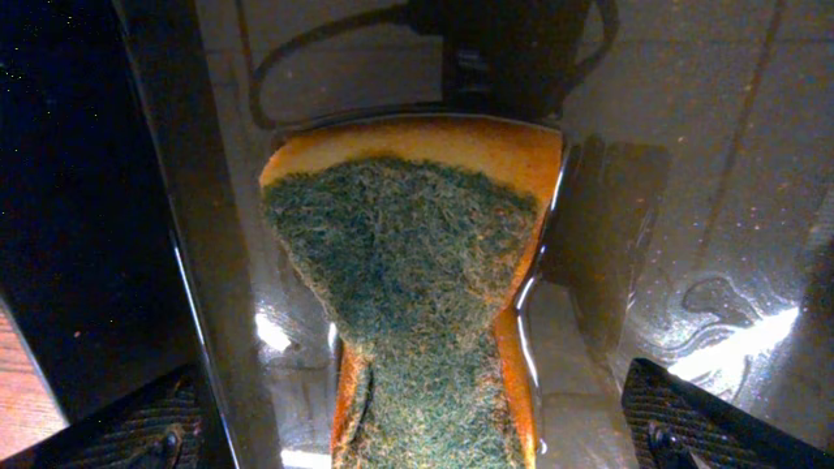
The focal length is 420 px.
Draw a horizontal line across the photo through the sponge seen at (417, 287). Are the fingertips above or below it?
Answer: Below
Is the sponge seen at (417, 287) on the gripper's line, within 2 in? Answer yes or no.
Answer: Yes
